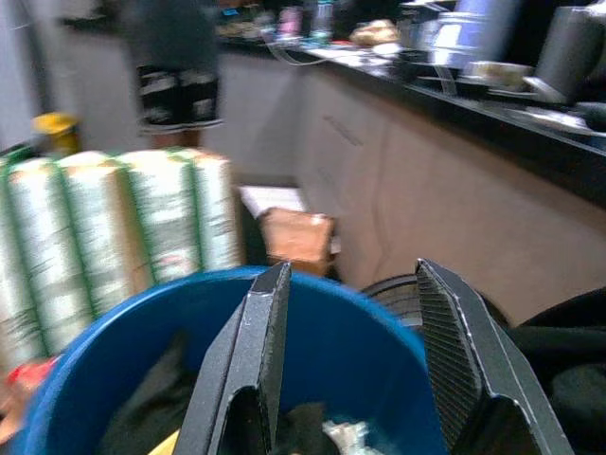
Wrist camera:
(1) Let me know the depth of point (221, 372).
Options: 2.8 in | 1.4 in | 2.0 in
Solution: 2.8 in
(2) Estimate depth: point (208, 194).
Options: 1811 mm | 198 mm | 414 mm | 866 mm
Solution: 414 mm
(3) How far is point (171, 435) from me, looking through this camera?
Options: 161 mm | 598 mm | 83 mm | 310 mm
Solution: 310 mm
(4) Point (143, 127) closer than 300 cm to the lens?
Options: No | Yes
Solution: Yes
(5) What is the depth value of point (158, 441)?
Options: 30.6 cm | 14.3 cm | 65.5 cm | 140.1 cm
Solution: 30.6 cm
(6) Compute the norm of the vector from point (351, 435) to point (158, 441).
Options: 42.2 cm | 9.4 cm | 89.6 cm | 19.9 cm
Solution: 19.9 cm
